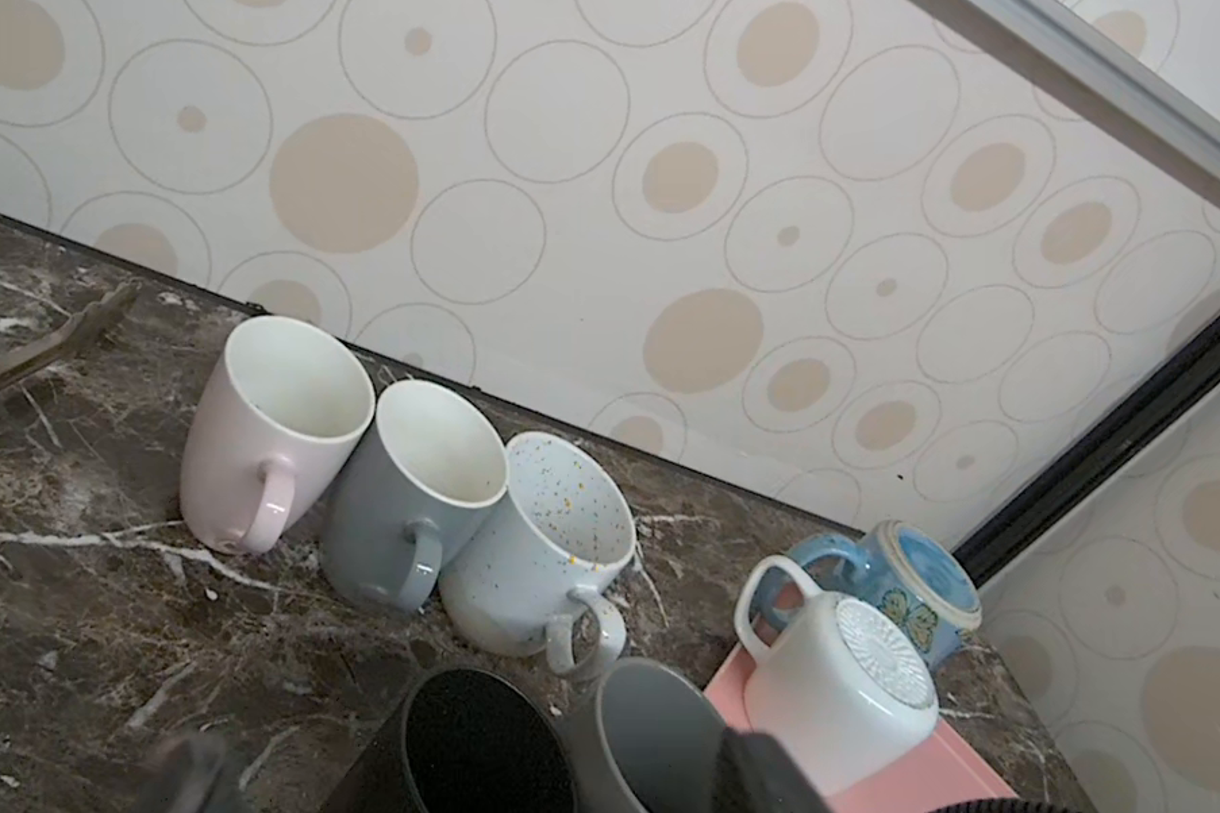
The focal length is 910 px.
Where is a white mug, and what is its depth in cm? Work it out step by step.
Pixel: (318, 388)
Endpoints: (197, 406), (337, 471)
Apparent size = sqrt((337 - 197)^2 + (471 - 406)^2) = 154 px
Actual size ≈ 7.4 cm
Distance = focal length * actual size / apparent size = 910 * 7.4 / 154 = 43.7 cm
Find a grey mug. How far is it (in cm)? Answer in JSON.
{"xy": [418, 489], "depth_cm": 44.1}
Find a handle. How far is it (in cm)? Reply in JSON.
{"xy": [777, 562], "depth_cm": 61.4}
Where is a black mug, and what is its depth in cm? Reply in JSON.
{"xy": [462, 736], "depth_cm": 39.9}
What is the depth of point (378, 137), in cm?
63.2
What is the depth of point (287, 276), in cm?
67.9
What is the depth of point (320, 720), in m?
0.440
